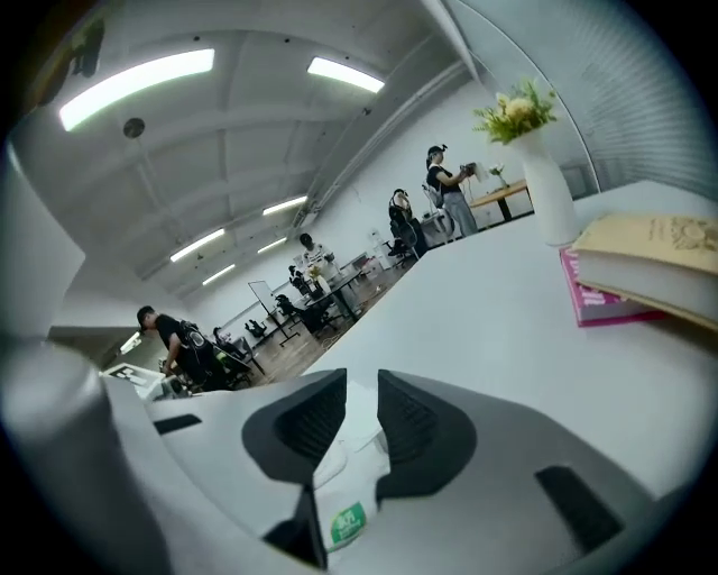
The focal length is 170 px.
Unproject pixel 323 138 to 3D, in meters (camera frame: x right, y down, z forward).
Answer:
(-0.954, -3.677, 3.340)

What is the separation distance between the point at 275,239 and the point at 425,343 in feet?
22.898

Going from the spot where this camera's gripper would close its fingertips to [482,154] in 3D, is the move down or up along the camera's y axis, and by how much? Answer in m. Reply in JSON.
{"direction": "up", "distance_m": 2.386}

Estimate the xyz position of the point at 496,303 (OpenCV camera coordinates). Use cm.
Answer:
(22.5, 2.8, 24.0)

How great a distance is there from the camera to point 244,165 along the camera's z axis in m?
2.687

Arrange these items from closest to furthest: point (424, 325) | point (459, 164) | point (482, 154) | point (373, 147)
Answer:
1. point (424, 325)
2. point (482, 154)
3. point (459, 164)
4. point (373, 147)

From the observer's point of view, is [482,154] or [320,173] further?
[320,173]

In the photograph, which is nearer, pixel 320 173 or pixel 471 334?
pixel 471 334

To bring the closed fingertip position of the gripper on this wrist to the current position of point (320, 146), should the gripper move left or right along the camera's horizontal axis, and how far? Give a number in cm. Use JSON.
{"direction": "left", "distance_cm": 107.1}

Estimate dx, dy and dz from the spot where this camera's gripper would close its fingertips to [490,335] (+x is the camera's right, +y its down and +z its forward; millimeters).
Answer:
(186, 14, 92)

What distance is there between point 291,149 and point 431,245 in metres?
4.060

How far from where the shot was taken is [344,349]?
40.3 cm

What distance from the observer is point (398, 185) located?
361.9 centimetres

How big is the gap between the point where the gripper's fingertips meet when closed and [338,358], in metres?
0.303

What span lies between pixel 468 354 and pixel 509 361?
0.184ft

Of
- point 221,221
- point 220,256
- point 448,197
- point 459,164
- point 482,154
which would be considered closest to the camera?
point 448,197

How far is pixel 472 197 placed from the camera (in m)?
2.677

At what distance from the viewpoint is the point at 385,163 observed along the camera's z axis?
3.513 metres

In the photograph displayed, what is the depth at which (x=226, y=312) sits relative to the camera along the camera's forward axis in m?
4.924

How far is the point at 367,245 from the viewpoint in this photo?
5.350 metres

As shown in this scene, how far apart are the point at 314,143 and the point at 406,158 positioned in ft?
7.434

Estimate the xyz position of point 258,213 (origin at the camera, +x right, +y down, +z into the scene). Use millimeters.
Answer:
(-3230, -2287, 4554)

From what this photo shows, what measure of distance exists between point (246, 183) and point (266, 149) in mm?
984

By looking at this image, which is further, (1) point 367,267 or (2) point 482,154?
(1) point 367,267

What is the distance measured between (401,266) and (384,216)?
1455 millimetres

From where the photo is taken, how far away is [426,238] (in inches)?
153.24

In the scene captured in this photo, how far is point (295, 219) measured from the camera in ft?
18.428
